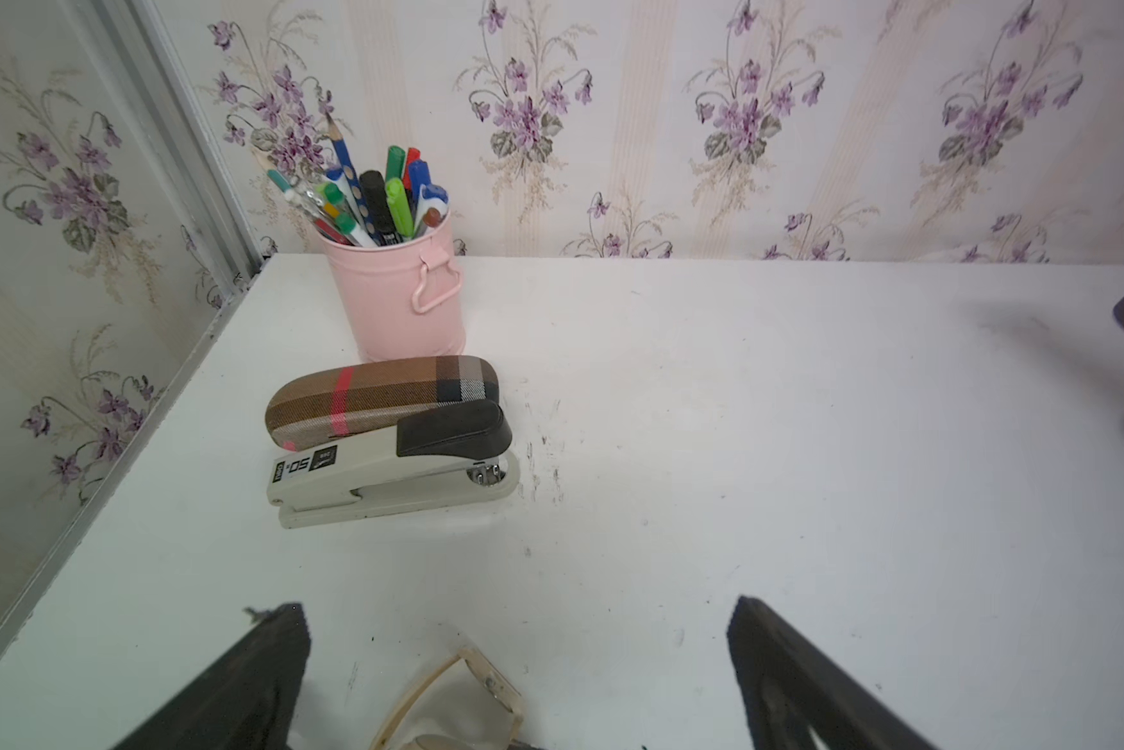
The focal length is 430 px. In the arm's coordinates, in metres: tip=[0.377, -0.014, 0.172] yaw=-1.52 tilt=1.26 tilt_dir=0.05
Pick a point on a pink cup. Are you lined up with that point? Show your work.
Pink cup: at (398, 298)
Going straight down, the gripper lands at: (521, 735)
Offset right in the picture ≈ -0.081 m
Offset up in the picture ≈ 0.211 m
Picture right, in the arm's axes = (cos(yaw), sin(yaw)) = (cos(-1.52), sin(-1.52)) = (0.051, -0.999)
Picture up, in the arm's axes = (-sin(yaw), cos(yaw)) = (0.999, 0.051)
Move = offset right × picture right + offset up × picture up = -0.081 × (0.051, -0.999) + 0.211 × (0.999, 0.051) = (0.207, 0.092) m
New position = tip + move = (0.377, -0.014) + (0.207, 0.092) = (0.584, 0.078) m
Length of the move = √(0.207² + 0.092²) = 0.227 m
Lined up (within 0.02 m)? 0.227 ≥ 0.02, so no
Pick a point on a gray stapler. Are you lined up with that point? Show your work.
Gray stapler: at (392, 471)
Going straight down, the gripper lands at: (521, 735)
Offset right in the picture ≈ -0.075 m
Offset up in the picture ≈ 0.113 m
Picture right, in the arm's axes = (cos(yaw), sin(yaw)) = (cos(-1.52), sin(-1.52)) = (0.051, -0.999)
Picture up, in the arm's axes = (-sin(yaw), cos(yaw)) = (0.999, 0.051)
Move = offset right × picture right + offset up × picture up = -0.075 × (0.051, -0.999) + 0.113 × (0.999, 0.051) = (0.109, 0.081) m
New position = tip + move = (0.377, -0.014) + (0.109, 0.081) = (0.486, 0.067) m
Length of the move = √(0.109² + 0.081²) = 0.136 m
Lined up (within 0.02 m)? 0.136 ≥ 0.02, so no
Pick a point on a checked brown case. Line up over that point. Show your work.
Checked brown case: at (379, 398)
Going straight down, the gripper lands at: (521, 735)
Offset right in the picture ≈ -0.092 m
Offset up in the picture ≈ 0.162 m
Picture right, in the arm's axes = (cos(yaw), sin(yaw)) = (cos(-1.52), sin(-1.52)) = (0.051, -0.999)
Picture up, in the arm's axes = (-sin(yaw), cos(yaw)) = (0.999, 0.051)
Move = offset right × picture right + offset up × picture up = -0.092 × (0.051, -0.999) + 0.162 × (0.999, 0.051) = (0.157, 0.100) m
New position = tip + move = (0.377, -0.014) + (0.157, 0.100) = (0.534, 0.086) m
Length of the move = √(0.157² + 0.100²) = 0.186 m
Lined up before the move (within 0.02 m)? 0.186 ≥ 0.02, so no
